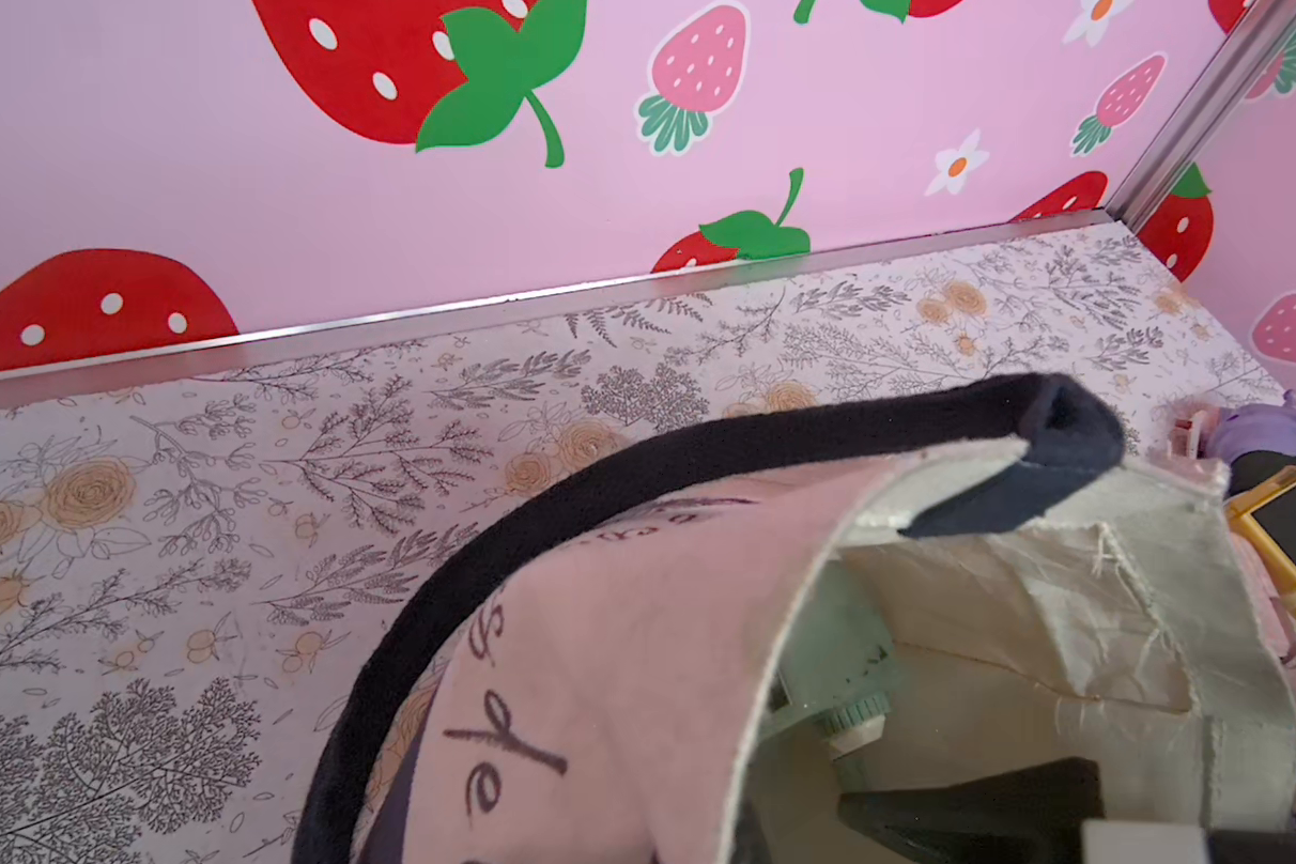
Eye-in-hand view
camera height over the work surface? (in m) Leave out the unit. 0.369
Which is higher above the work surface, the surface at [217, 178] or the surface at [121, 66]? surface at [121, 66]
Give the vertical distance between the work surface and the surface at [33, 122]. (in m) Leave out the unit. 0.137
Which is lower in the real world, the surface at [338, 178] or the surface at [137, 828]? surface at [137, 828]
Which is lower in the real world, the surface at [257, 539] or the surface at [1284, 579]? surface at [257, 539]
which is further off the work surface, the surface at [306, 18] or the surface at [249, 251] surface at [306, 18]
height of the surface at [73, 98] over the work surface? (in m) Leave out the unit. 0.146
